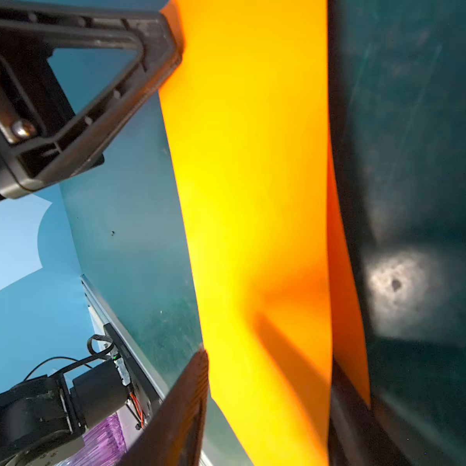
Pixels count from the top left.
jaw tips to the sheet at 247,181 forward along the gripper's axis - 0.03 meters.
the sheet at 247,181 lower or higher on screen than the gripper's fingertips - Higher.
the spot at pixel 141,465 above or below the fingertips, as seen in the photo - Below.
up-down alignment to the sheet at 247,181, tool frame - Up by 0.05 meters.
